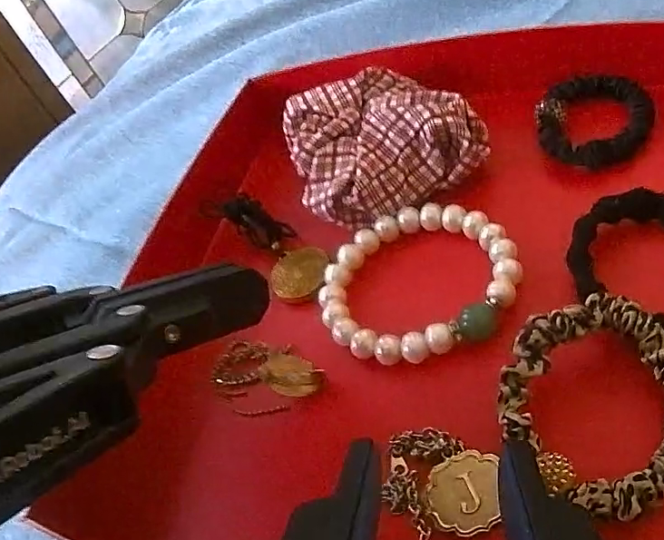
Operator: Locate a coin with one point.
Robot: (273, 374)
Operator: Depth to the leopard scrunchie, please.
Robot: Depth: 13.7 centimeters.
Operator: What distance separates the surface at (135, 376) from the surface at (568, 440)?
Robot: Somewhere around 11.1 centimeters.
Operator: What's the camera's distance to the surface at (651, 363)?
Robot: It's roughly 13.0 centimeters from the lens.
